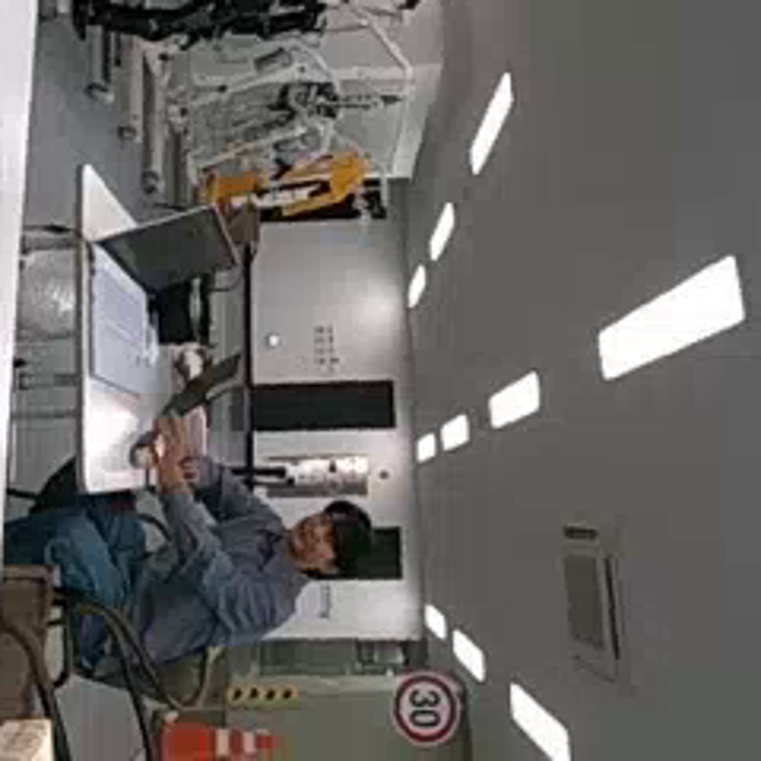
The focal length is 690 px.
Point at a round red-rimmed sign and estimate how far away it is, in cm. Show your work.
Pixel: (426, 705)
Endpoints: (394, 710), (461, 710)
Apparent size = 461 - 394 = 67 px
Physical size ≈ 44.1 cm
Depth = focal length * physical size / apparent size = 690 * 44.1 / 67 = 454.2 cm
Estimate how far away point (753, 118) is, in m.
2.482
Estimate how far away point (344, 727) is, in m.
7.175
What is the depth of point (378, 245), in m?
9.756
